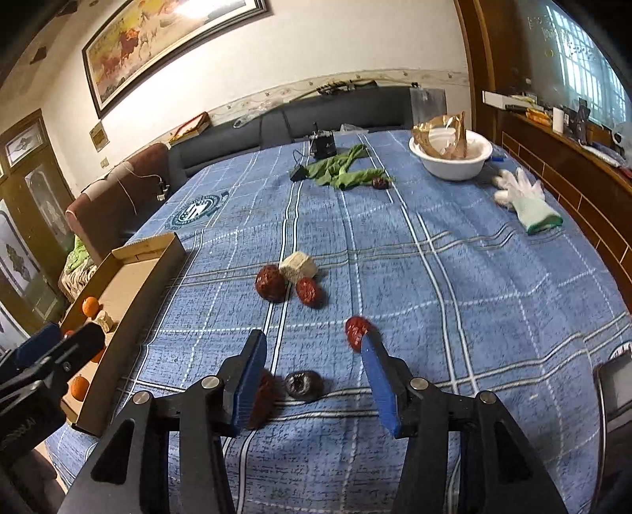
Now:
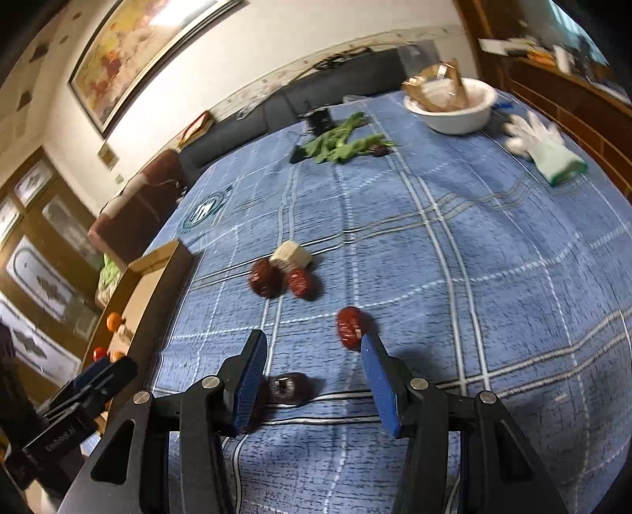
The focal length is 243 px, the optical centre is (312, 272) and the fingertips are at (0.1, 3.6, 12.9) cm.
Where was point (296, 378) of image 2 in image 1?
[312, 375]
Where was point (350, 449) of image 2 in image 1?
[360, 441]
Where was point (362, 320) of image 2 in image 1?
[370, 328]
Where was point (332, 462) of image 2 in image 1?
[343, 454]
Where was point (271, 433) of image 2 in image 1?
[284, 428]
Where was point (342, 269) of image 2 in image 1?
[346, 284]
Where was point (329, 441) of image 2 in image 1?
[341, 433]
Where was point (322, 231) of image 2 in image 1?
[326, 248]
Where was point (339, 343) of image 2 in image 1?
[346, 347]
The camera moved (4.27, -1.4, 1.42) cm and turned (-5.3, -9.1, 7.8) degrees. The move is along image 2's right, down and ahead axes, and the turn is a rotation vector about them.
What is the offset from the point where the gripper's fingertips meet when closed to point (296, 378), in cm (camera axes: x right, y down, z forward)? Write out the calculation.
Same point in image 1: (312, 375)
Lens distortion: small
With the camera's turn undone = (312, 375) rotated by (5.3, 9.1, -7.8) degrees = (363, 347)
Parallax in x = 363 - 296 = 67 px
Pixels from centre = 363 - 312 = 51 px
Depth = (focal length · move right - pixels from centre · move ahead) / parallax = (243 · 4.27 - 51 · 1.42) / 67 = (1037.61 - 72.42) / 67 = 965.19 / 67 = 14.4 cm
Right of the camera ≈ -1.0 cm
Down from the camera ≈ 6.7 cm
From the fingertips = (right, down, depth) - fingertips = (-1.0, 6.7, 14.4) - (0.1, 3.6, 12.9) = (-1.1, 3.1, 1.5) cm
Is that point where the fingertips would close? no
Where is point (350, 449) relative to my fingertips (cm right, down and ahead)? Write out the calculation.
Same point in image 1: (360, 441)
Lens distortion: too large to triangulate
Depth by eye ≈ 11.4 cm
Right of the camera ≈ 2.3 cm
Down from the camera ≈ 10.4 cm
From the fingertips = (right, down, depth) - fingertips = (2.3, 10.4, 11.4) - (0.1, 3.6, 12.9) = (2.2, 6.8, -1.5) cm
Is that point where the fingertips would close? no
